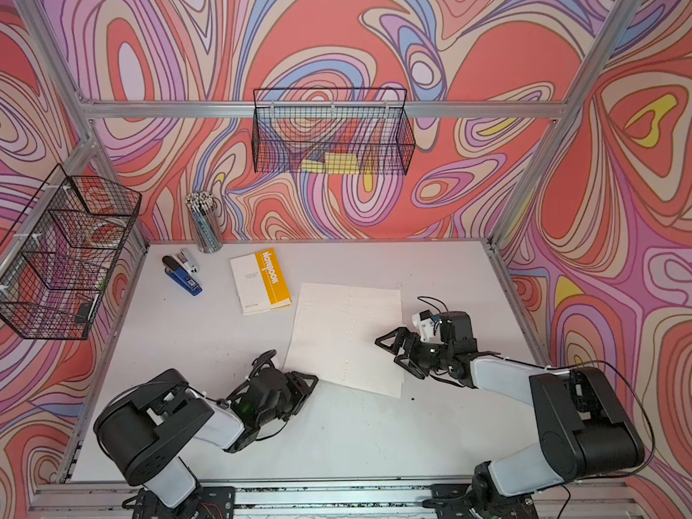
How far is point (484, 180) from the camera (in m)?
1.096
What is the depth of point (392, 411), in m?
0.878
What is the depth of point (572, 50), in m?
0.832
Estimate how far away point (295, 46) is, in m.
0.833
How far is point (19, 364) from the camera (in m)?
0.735
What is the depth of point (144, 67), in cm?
85.1
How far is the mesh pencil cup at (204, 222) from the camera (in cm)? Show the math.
Physical size ≈ 20.0 cm
Edges: (199, 190), (210, 253)
Apparent size = sqrt((210 - 199)^2 + (253 - 190)^2) = 64 px
Focal length ≈ 370 px
Depth = focal length * physical size / apparent size = 370 * 20.0 / 64 = 115.6 cm
